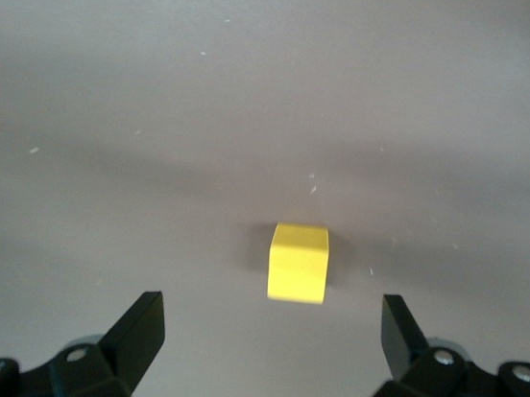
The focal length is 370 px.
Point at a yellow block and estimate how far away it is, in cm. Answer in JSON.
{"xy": [300, 247], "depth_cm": 31.5}
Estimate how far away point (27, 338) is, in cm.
41.0
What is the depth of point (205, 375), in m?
0.411
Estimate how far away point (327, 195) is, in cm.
34.8
